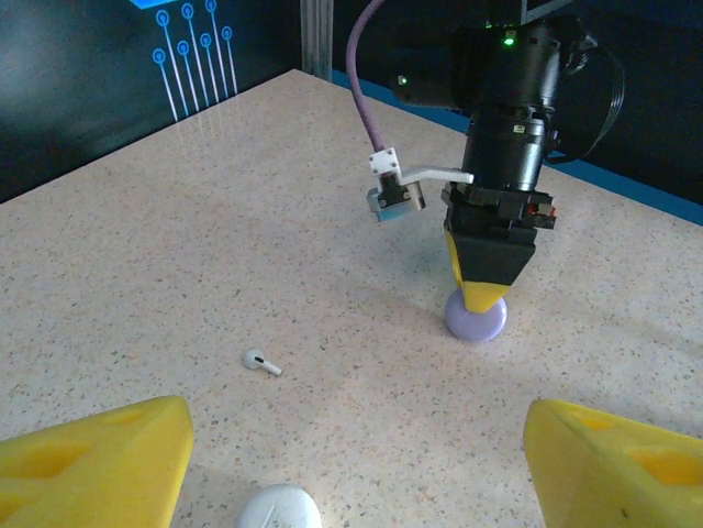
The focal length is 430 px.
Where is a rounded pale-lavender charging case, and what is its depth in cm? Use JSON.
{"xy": [476, 319], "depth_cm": 34.6}
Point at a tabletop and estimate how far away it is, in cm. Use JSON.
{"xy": [198, 231], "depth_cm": 43.9}
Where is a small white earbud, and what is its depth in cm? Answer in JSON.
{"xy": [261, 361], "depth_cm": 32.8}
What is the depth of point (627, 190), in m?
0.542
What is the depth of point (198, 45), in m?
0.563
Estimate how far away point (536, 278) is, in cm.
41.5
